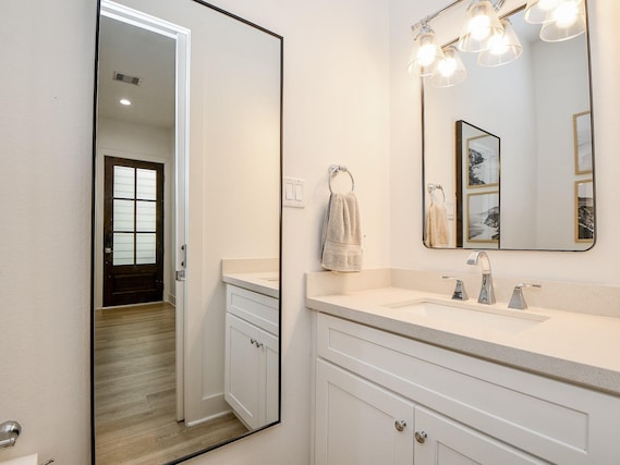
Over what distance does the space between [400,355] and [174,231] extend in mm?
837

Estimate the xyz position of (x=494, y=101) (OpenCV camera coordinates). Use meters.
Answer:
(0.77, -0.55, 1.34)

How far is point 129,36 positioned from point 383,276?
1.43 m

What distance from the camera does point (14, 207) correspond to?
2.46 feet

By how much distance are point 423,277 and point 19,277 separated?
1499 millimetres

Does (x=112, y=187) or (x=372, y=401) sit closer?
(x=112, y=187)

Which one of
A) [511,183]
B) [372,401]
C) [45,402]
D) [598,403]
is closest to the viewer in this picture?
[598,403]

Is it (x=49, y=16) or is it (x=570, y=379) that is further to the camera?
(x=49, y=16)

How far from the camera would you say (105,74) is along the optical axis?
86 centimetres

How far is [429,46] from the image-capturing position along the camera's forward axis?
4.56 ft

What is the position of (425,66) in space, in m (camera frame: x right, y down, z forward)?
(0.52, -0.76, 1.44)

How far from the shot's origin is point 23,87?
2.51ft

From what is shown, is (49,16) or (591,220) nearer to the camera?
(49,16)

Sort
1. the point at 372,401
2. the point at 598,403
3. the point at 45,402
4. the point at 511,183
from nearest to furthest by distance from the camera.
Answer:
1. the point at 598,403
2. the point at 45,402
3. the point at 372,401
4. the point at 511,183

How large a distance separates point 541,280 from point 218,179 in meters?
1.26

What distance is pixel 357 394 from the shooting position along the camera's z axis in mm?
1101

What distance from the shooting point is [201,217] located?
1074 millimetres

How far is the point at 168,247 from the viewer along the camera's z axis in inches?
40.0

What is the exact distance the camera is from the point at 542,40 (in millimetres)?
1204

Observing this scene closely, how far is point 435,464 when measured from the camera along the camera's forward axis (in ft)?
2.89

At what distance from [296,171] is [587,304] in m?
1.13

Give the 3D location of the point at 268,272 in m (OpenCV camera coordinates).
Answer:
(-0.17, 0.16, 1.22)

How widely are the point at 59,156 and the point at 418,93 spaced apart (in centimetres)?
152
